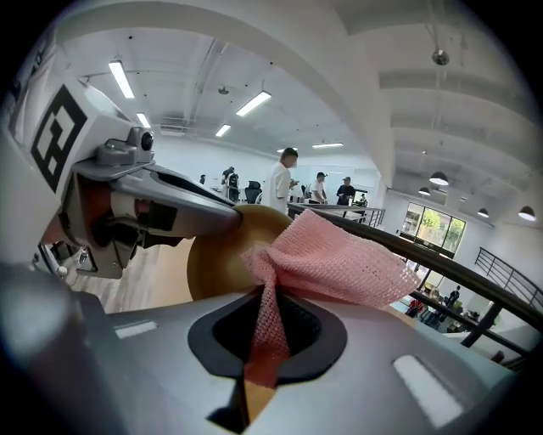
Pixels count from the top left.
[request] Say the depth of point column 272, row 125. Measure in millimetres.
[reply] It's about 4588 millimetres away.
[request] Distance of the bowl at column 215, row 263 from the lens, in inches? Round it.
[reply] Depth: 5 inches.
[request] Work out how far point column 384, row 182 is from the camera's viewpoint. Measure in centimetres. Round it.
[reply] The depth is 439 centimetres.
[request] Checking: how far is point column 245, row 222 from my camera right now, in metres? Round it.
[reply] 0.13 metres or so.
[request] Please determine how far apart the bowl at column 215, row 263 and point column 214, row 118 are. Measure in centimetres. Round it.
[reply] About 605 centimetres apart.
